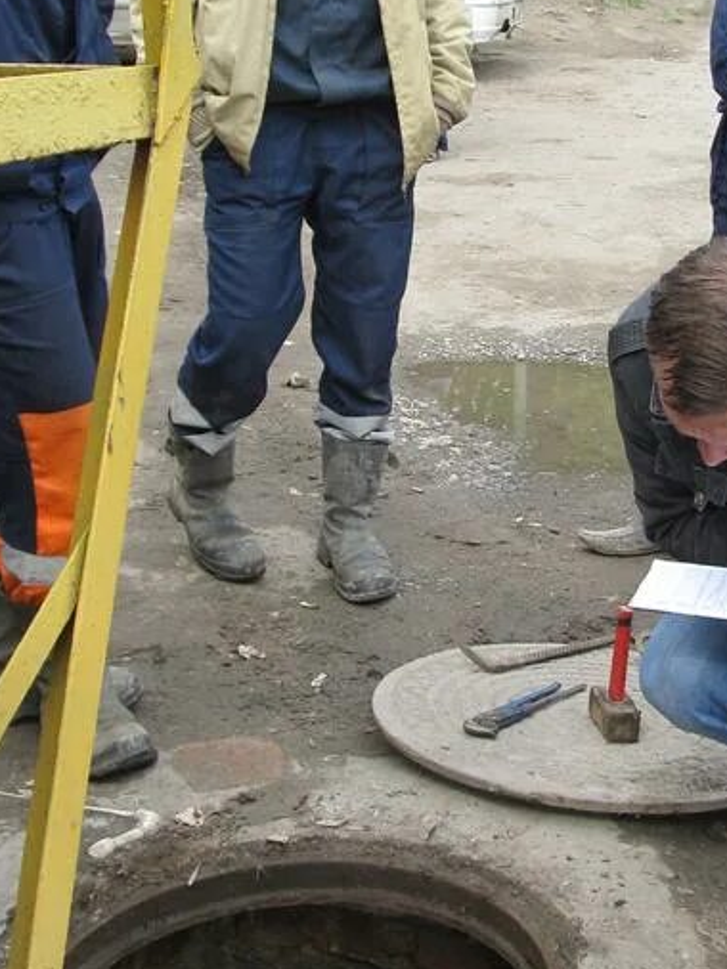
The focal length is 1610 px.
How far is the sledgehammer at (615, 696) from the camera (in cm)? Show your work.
Opposite edges: (618, 610), (628, 745)
Actual size across the view ≈ 25.9 cm
Size in the image = √((628 − 618)² + (745 − 610)²) = 135 px
Distance = focal length × actual size / size in the image = 1610 × 25.9 / 135 = 308.9 cm
